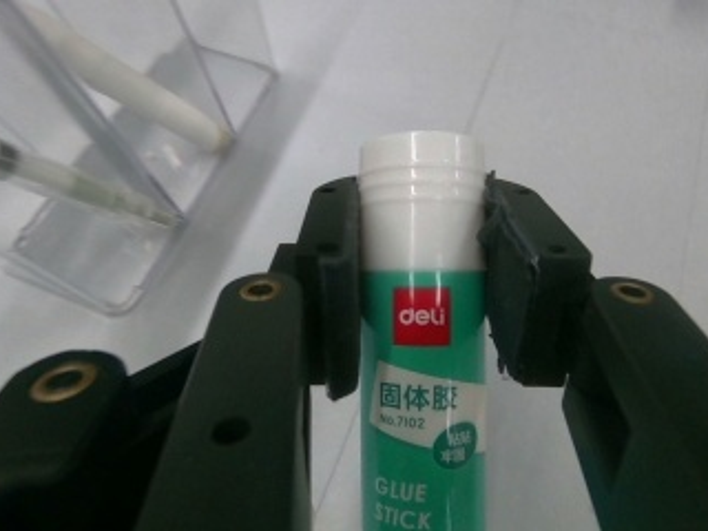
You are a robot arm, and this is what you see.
Operator: From where the camera stands, is the point at (443, 428) or the point at (113, 341) closer? Format: JSON
Robot: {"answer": "point at (443, 428)"}
Operator: Compute the depth of the point at (381, 82) in camera coordinates. I need it in centimeters. No need to be exact. Format: JSON
Robot: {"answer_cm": 21}
Operator: I need to know: is the point at (136, 164) nearer the camera than the point at (461, 87) is? Format: JSON
Robot: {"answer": true}
Operator: Work out how far the point at (394, 47) is from the camera's viewpoint. I need it in centimeters. No need to be exact. Format: JSON
Robot: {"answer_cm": 22}
Operator: Depth to the point at (613, 492), please. I need it in centimeters. No need to be exact. Format: JSON
Robot: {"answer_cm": 6}
Operator: How far does the point at (461, 87) sit from the point at (613, 492)? I need it in centimeters. No need to be exact. Format: JSON
Robot: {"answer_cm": 18}
Operator: Can you measure the point at (136, 164) to the point at (443, 428)? I need it in centimeters. No need to be exact. Format: JSON
Robot: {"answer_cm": 13}
